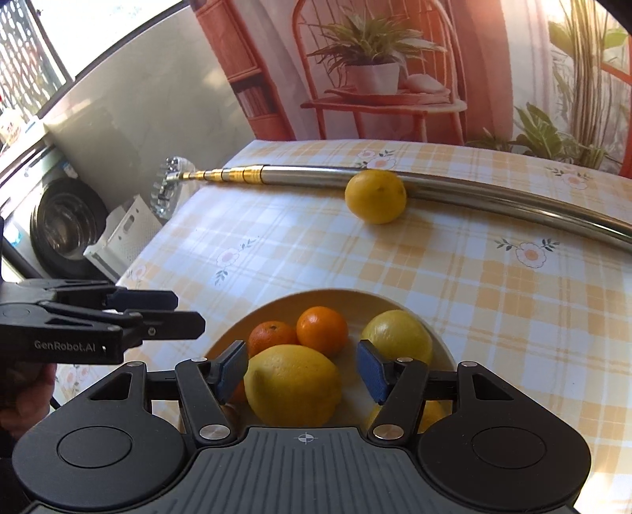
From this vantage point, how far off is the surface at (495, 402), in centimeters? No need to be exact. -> 6 centimeters
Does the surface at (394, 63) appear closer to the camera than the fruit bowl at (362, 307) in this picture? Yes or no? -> no
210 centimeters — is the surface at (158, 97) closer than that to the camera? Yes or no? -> yes
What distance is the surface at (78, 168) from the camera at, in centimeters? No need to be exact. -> 109 centimeters
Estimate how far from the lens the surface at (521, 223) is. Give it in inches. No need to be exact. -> 9 inches
